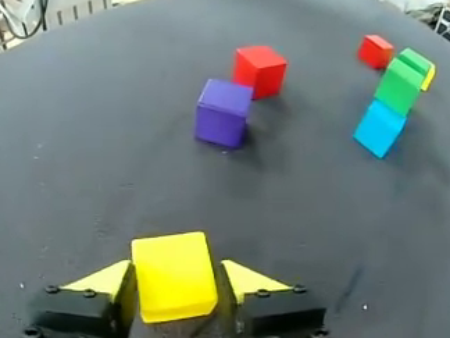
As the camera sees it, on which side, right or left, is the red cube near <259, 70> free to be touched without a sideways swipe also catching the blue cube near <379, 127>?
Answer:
Left
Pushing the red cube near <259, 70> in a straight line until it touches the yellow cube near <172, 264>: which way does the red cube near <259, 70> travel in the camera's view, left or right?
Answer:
Left
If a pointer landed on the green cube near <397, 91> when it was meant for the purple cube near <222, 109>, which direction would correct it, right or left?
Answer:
Left
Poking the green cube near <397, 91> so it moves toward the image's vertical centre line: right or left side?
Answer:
Right
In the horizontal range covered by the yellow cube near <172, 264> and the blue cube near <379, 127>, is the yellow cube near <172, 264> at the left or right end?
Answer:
Left
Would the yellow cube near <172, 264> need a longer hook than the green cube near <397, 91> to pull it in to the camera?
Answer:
No
